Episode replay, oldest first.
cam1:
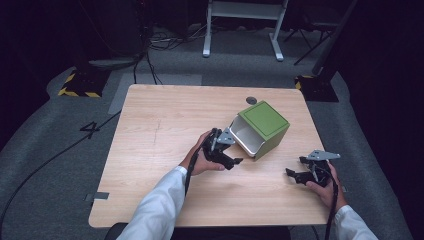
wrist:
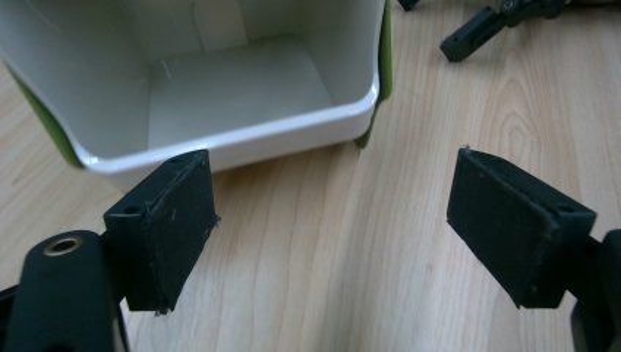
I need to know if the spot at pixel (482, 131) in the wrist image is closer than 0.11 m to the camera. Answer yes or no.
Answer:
no
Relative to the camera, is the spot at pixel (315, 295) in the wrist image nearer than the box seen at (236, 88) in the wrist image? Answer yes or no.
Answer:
yes
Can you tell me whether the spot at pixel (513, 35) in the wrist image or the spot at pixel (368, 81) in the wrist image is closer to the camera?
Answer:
the spot at pixel (368, 81) in the wrist image
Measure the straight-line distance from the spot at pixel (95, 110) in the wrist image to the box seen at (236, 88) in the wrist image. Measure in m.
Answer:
approx. 0.097 m
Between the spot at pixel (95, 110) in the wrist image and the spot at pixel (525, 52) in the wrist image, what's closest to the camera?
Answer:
the spot at pixel (95, 110) in the wrist image
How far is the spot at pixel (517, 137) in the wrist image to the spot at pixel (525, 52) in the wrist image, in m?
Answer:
approx. 0.097 m
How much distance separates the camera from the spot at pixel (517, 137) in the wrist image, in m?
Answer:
approx. 0.207 m
